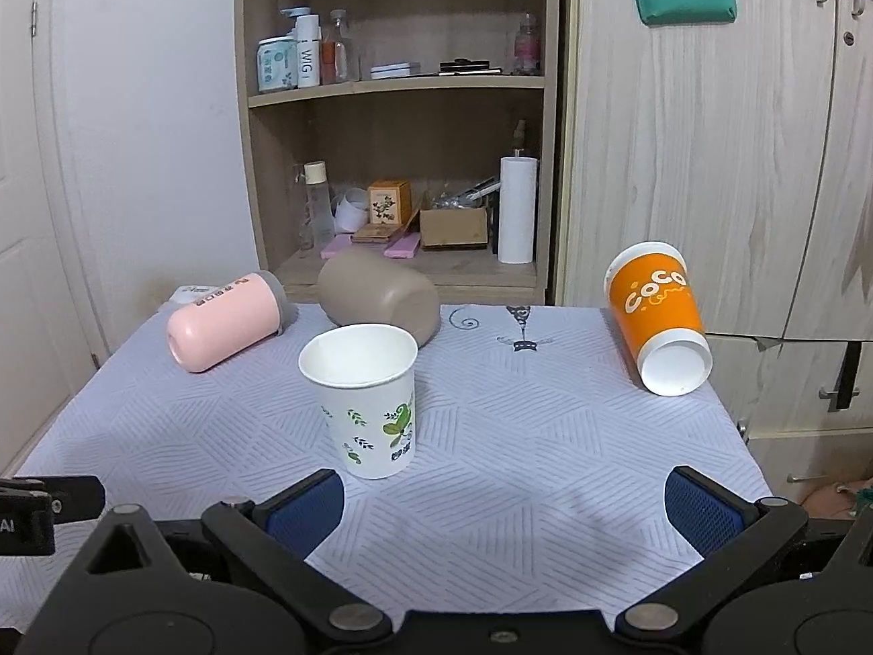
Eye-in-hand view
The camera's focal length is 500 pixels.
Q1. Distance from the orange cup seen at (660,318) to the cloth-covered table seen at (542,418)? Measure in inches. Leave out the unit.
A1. 4.9

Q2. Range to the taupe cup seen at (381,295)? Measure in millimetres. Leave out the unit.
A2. 395

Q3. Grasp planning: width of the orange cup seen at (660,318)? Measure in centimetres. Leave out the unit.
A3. 6.9

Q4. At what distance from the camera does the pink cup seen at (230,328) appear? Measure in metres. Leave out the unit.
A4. 0.397

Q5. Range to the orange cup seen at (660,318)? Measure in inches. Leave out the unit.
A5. 15.1

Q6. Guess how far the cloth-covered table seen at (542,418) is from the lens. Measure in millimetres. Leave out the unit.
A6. 364

